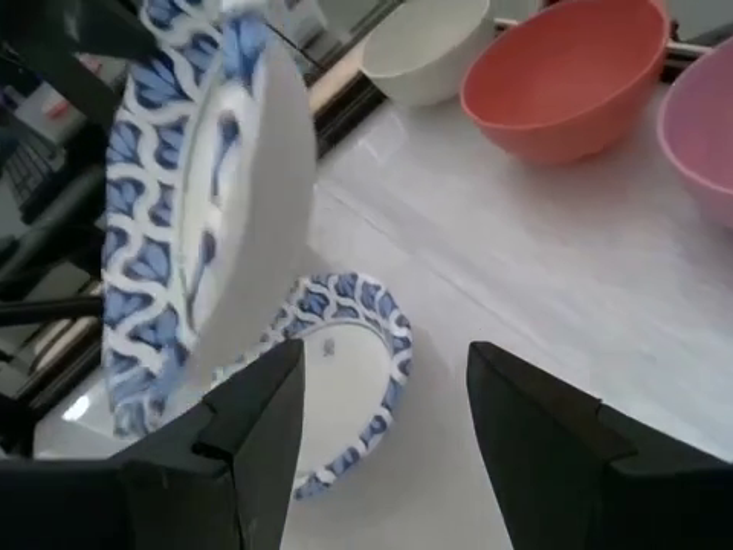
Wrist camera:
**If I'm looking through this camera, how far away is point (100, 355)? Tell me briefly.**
Estimated at 59 centimeters.

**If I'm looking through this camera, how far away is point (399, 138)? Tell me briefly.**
Estimated at 56 centimeters.

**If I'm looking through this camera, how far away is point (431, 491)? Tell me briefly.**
Estimated at 32 centimeters.

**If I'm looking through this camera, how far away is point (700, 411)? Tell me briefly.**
Estimated at 27 centimeters.

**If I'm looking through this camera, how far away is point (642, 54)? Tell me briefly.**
Estimated at 38 centimeters.

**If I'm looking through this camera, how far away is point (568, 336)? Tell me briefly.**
Estimated at 33 centimeters.

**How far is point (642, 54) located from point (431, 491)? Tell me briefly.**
Straight line: 35 centimeters.

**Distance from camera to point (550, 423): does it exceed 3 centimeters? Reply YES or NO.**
YES.

